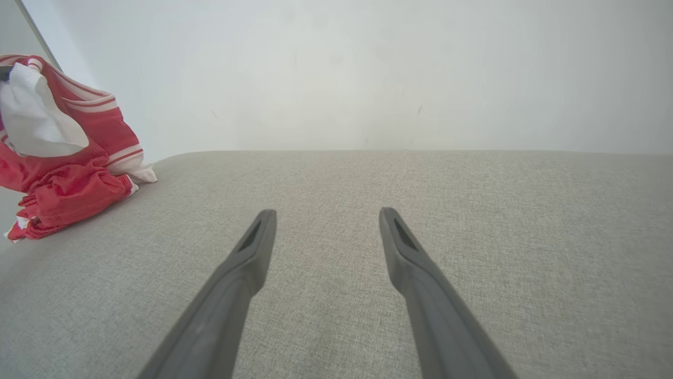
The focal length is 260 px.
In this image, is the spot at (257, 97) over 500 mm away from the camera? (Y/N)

Y

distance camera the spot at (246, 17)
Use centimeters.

about 55.7 cm

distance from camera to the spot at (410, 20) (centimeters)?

about 44.4 cm

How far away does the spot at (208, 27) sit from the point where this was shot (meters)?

about 0.607 m

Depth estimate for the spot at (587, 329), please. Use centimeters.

about 12.9 cm

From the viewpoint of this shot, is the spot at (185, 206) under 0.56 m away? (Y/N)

Y

